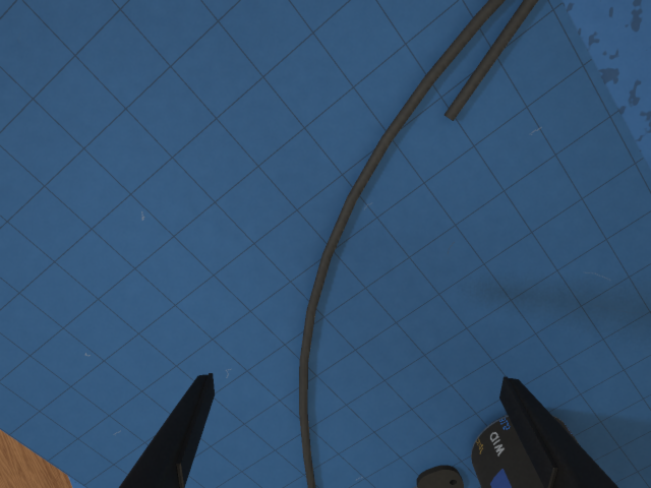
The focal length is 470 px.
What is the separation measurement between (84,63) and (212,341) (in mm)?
126

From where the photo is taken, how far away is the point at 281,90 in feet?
0.572

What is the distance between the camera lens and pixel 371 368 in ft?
0.744

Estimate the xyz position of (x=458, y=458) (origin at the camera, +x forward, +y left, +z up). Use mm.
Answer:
(252, -72, -116)

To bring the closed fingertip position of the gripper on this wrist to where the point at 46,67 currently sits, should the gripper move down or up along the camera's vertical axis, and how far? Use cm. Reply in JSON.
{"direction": "up", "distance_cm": 10.3}

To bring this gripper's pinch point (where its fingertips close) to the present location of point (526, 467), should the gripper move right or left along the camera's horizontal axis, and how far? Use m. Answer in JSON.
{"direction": "right", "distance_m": 0.081}

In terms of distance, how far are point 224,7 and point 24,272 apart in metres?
0.140

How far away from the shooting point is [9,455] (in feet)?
4.789

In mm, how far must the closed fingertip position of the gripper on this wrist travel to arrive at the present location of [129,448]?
173

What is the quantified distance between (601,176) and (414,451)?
0.540 feet

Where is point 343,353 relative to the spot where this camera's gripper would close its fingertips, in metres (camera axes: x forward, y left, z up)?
(0.093, 0.000, -0.013)

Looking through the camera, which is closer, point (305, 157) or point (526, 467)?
point (305, 157)

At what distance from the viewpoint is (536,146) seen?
7.31 inches

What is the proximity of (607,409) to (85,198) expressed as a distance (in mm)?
270

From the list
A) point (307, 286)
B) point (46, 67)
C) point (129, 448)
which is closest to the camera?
point (46, 67)

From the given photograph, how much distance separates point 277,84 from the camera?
6.83 inches

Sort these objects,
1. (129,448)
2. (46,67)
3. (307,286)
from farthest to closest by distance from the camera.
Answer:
(129,448) > (307,286) > (46,67)

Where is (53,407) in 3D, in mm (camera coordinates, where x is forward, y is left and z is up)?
(231, 135, -81)

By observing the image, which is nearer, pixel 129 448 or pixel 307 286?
pixel 307 286

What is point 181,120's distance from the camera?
17.8cm

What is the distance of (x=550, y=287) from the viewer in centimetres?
21.1

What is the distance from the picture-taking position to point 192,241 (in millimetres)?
198

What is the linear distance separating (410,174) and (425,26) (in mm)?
54

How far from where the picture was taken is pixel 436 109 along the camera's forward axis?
0.586 ft

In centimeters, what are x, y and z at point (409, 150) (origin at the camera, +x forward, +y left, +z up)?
(18.5, -3.3, 3.7)

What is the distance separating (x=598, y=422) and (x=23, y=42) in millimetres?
311
